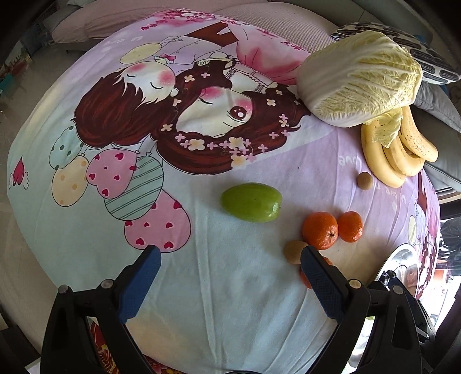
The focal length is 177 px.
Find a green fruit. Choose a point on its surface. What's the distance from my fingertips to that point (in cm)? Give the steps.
Where the fingertips would meet: pixel (229, 243), depth: about 13.1 cm
Green fruit: pixel (251, 202), depth: about 14.7 cm
Ahead = object depth - fingertip depth = 14.7 - 13.1 = 1.6 cm
Right of the fingertips: about 1.9 cm
Down from the fingertips: about -3.1 cm
Distance = sqrt(ahead^2 + right^2 + down^2) = sqrt(1.6^2 + 1.9^2 + (-3.1)^2) = 4.0 cm
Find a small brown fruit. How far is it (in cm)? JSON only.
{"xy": [294, 251], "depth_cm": 15.6}
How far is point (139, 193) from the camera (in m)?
0.16
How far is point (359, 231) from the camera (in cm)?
15.7
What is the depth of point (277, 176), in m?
0.18
